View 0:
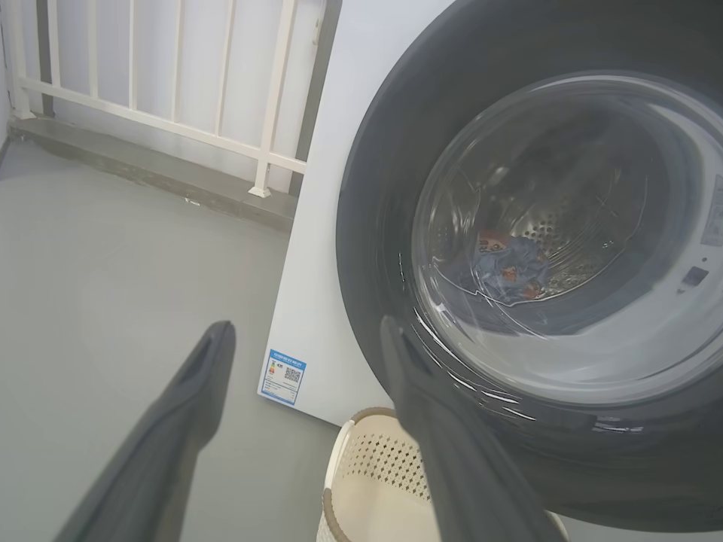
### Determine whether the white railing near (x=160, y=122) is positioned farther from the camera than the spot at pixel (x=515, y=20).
Yes.

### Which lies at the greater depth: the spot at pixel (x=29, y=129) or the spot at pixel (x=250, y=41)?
spot at pixel (x=29, y=129)

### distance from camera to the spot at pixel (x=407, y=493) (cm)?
57.9

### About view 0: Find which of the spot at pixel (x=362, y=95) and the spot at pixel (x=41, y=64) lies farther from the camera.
spot at pixel (x=41, y=64)

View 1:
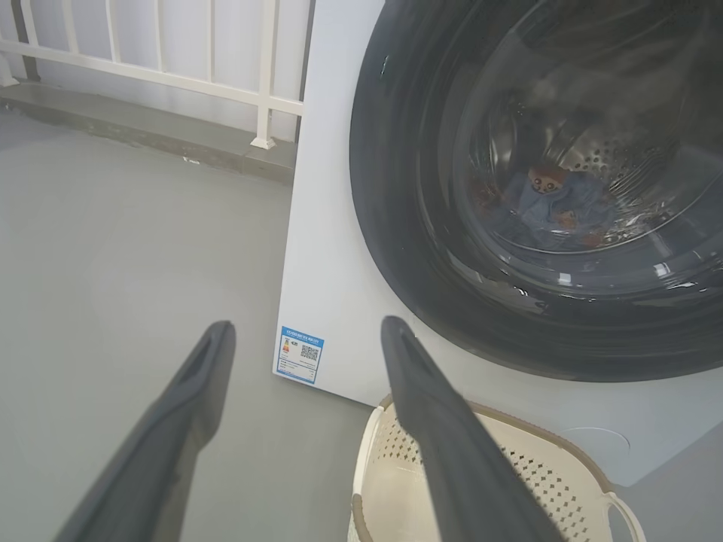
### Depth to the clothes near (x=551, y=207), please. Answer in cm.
47.3

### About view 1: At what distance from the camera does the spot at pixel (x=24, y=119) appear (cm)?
117.7

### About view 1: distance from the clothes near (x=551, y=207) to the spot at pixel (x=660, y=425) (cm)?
30.2

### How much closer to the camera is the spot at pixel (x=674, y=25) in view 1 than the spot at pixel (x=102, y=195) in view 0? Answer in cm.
82.9

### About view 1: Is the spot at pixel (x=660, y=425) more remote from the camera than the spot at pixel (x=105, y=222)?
No.

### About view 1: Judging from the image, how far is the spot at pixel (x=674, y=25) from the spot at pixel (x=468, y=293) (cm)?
27.2

